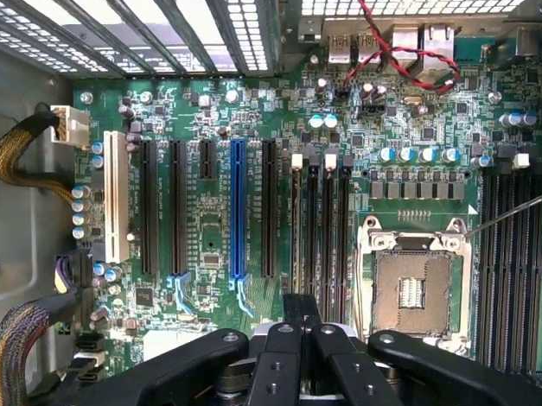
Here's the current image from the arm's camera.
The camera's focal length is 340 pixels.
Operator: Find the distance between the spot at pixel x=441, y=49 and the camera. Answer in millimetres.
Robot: 190 millimetres
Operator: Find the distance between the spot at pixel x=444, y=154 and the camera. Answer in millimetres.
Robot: 216 millimetres
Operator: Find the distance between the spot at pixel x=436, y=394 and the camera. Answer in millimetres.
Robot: 89 millimetres
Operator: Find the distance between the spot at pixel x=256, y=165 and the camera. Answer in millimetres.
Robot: 228 millimetres
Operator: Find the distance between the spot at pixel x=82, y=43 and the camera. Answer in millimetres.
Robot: 178 millimetres
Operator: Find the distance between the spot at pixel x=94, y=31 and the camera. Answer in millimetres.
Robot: 164 millimetres
